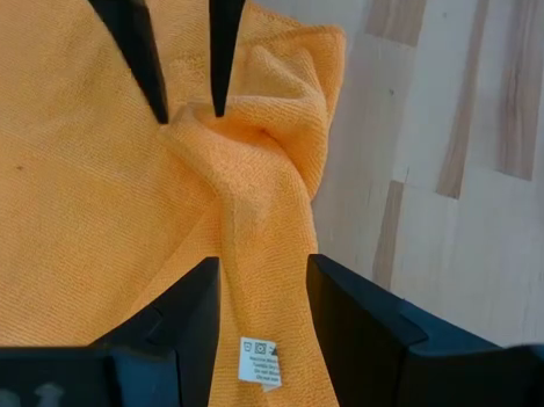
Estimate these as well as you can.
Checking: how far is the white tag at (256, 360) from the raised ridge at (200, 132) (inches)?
Best guess: 4.7 inches.
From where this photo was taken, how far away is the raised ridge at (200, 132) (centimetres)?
Estimated at 18.3 centimetres.
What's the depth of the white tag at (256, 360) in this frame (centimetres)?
Depth: 19.4 centimetres.
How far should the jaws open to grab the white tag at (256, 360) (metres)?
Somewhere near 0.021 metres.
